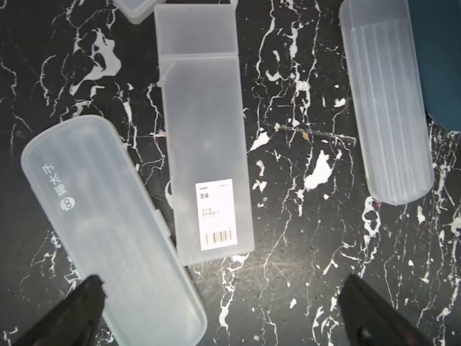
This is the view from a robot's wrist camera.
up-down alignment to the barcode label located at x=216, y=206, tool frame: 6.3 centimeters down
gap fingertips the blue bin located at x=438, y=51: 30.4 centimeters
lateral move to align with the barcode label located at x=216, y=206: 0.7 centimeters to the left
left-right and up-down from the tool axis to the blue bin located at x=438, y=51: 21.6 centimeters to the right / 4.6 centimeters up
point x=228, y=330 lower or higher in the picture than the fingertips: lower
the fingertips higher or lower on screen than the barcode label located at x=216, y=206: lower
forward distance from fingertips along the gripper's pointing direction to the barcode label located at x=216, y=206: 11.8 centimeters
